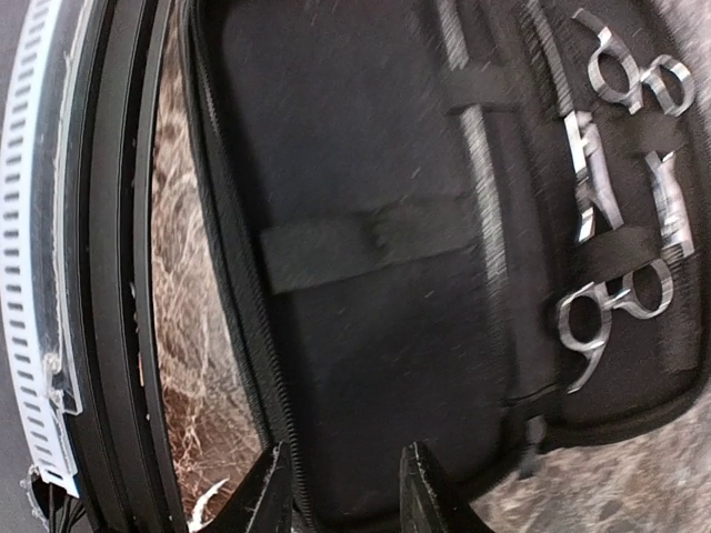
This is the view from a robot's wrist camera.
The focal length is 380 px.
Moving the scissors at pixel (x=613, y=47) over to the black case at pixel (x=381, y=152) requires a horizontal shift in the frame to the left.
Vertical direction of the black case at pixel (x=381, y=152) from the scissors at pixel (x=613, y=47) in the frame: down
